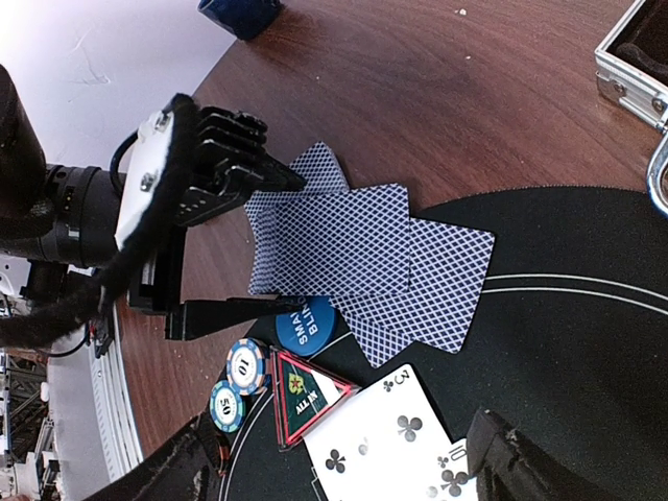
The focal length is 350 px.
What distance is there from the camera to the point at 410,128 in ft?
0.72

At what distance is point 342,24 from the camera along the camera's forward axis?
0.31 meters

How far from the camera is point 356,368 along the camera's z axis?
191mm

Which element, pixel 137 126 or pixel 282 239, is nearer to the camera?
pixel 282 239

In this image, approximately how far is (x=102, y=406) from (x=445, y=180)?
51.8 centimetres

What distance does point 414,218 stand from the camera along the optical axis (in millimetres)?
195

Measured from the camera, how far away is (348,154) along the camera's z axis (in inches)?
9.71

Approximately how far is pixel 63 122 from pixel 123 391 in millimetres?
458

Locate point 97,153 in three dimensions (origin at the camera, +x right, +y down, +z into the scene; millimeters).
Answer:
(-443, -172, 531)

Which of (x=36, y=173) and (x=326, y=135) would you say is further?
(x=326, y=135)

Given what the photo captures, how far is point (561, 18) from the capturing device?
0.17 meters

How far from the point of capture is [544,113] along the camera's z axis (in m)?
0.17

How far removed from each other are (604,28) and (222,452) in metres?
0.40

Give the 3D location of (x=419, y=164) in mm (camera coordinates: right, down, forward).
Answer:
(49, -51, 210)

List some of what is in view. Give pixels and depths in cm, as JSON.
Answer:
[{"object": "face-up club cards", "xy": [386, 439], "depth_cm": 16.5}, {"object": "button", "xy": [305, 323], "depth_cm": 21.7}, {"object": "dark blue mug", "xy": [241, 14], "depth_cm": 38.4}]

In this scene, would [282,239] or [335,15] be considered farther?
[335,15]

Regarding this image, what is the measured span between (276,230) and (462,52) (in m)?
0.19

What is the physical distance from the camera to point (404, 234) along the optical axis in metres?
0.20
